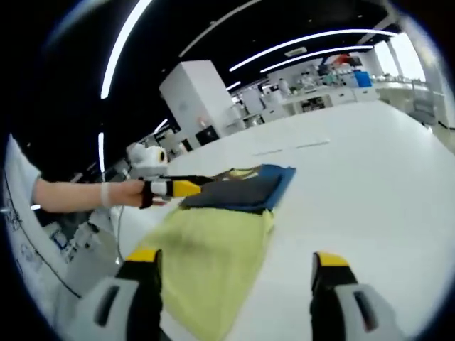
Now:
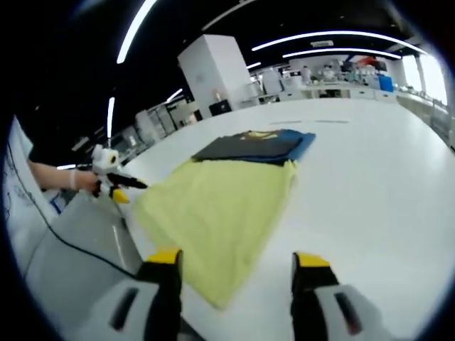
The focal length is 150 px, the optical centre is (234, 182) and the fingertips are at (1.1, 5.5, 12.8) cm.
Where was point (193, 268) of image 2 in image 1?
[185, 313]
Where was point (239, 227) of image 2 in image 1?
[223, 281]
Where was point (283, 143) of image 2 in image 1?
[262, 185]
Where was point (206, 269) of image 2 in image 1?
[196, 314]
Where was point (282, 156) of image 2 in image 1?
[261, 204]
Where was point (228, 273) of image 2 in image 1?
[214, 319]
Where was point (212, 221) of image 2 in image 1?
[199, 274]
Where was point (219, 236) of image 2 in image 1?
[206, 288]
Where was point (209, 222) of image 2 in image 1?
[197, 274]
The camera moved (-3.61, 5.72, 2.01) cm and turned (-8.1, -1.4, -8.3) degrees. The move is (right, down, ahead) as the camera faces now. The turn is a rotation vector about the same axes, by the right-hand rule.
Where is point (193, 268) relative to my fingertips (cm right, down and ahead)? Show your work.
In image 1: (185, 313)
Lens distortion: too large to triangulate
Depth ≈ 14.9 cm
Right of the camera ≈ -4.8 cm
Down from the camera ≈ 9.9 cm
From the fingertips = (right, down, depth) - fingertips = (-4.8, 9.9, 14.9) - (1.1, 5.5, 12.8) = (-5.9, 4.4, 2.1) cm
Between the fingers? no
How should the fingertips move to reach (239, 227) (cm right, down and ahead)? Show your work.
In image 1: (223, 281)
Lens distortion: too large to triangulate
Depth ≈ 18.0 cm
Right of the camera ≈ 0.6 cm
Down from the camera ≈ 5.6 cm
From the fingertips = (right, down, depth) - fingertips = (0.6, 5.6, 18.0) - (1.1, 5.5, 12.8) = (-0.5, 0.1, 5.2) cm
Between the fingers? no
